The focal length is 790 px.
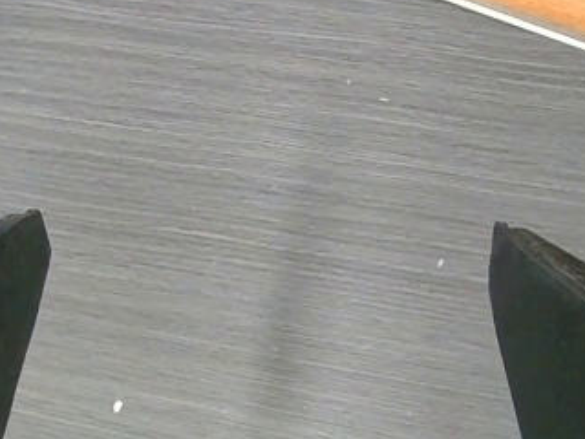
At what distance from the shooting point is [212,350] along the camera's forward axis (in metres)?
0.397

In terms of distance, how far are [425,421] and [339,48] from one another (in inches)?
7.78

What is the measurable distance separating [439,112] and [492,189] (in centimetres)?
4.9

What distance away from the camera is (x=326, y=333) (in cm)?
39.3

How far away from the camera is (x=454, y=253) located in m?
0.396

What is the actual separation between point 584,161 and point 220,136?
0.188 m

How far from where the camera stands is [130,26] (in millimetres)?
447

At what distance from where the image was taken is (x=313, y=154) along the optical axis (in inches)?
16.38

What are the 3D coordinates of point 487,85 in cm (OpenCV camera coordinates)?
(10.3, -7.1, 41.5)

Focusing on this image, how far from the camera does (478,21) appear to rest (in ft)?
1.393

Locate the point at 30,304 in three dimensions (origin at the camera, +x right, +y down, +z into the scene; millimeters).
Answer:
(-48, 15, 146)

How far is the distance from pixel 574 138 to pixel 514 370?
29.3cm

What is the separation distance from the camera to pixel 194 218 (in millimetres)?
415

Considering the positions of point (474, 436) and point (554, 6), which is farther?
point (554, 6)

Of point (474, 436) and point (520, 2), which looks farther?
point (520, 2)

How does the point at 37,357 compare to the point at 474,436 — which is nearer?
the point at 474,436

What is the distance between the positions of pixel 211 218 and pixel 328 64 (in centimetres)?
10.5

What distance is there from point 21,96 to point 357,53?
0.192m

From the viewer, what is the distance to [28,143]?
1.430 ft

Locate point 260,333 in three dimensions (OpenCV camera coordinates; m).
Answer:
(-0.016, 0.056, 0.397)

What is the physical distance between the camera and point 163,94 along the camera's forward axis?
435 millimetres
